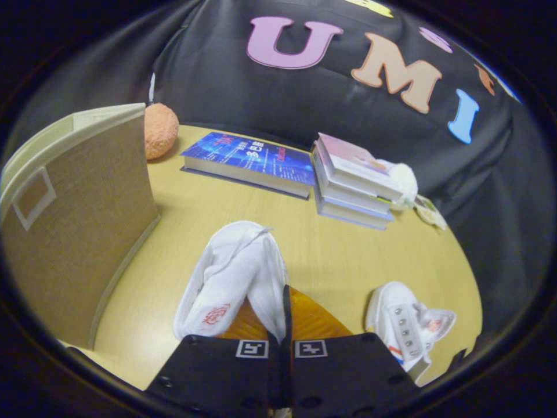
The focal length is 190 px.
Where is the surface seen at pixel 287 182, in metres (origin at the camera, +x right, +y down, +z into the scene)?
(0.016, -0.054, 0.338)

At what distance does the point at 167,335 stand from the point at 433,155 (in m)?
0.973

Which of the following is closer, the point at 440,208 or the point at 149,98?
the point at 149,98

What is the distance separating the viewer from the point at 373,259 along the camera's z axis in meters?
0.264

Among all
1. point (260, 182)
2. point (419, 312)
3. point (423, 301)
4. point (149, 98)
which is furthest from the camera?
point (149, 98)

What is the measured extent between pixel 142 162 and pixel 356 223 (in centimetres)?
35.3

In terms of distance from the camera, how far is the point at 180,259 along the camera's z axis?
7.45 inches

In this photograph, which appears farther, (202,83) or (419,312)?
(202,83)

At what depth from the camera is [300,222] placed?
0.979 feet

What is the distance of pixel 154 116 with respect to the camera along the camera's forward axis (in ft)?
0.970

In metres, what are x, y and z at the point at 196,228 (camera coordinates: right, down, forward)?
(-0.108, 0.029, 0.236)

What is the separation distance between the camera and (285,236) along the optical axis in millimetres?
264

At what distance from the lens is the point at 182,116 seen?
0.599 metres

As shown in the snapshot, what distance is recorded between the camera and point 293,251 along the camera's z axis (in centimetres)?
24.4

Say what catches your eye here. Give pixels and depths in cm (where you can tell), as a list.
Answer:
- table (335, 255): 25.5 cm
- white shoe (237, 278)

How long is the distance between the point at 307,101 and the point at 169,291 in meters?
0.691

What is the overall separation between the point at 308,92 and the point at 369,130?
266mm

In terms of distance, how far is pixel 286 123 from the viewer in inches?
24.29
